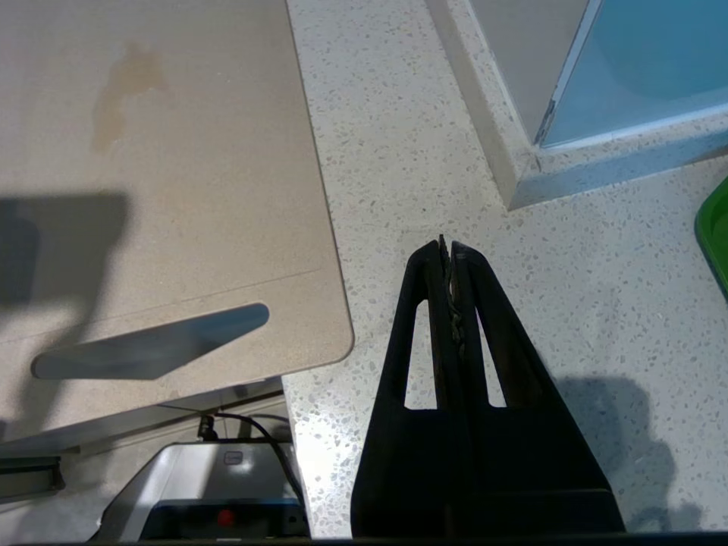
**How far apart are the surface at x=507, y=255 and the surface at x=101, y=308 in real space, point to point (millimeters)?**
273

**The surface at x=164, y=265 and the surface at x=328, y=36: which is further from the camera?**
surface at x=328, y=36

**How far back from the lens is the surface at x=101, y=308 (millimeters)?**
333

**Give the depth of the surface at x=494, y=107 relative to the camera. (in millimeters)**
301

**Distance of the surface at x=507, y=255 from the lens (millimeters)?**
314

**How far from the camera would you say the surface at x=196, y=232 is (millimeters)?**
344

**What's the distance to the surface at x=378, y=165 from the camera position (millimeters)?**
347

